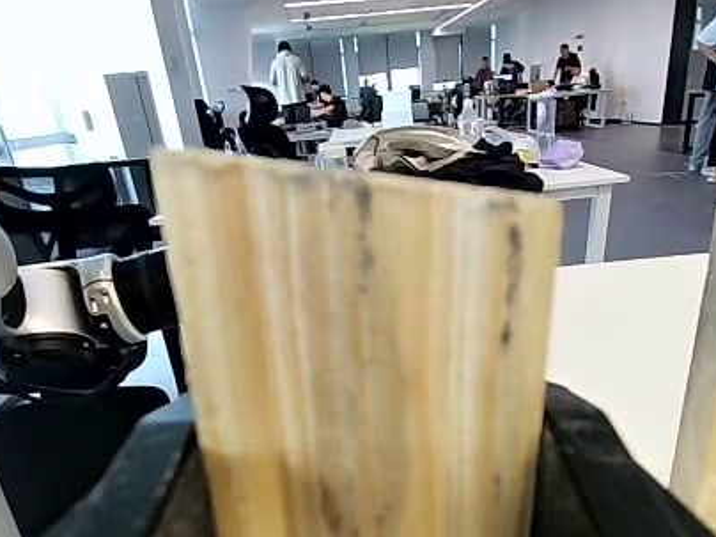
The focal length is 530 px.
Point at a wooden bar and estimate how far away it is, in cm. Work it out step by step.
Pixel: (367, 311)
Edges: (197, 428), (536, 458)
Apparent span = √((536 - 197)² + (458 - 428)²) = 340 px
Actual span ≈ 4.4 cm
Distance from the camera = focal length × actual span / apparent span = 530 × 4.4 / 340 = 6.9 cm
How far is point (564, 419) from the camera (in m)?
0.072
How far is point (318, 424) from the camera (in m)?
0.068
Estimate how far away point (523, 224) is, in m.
0.062
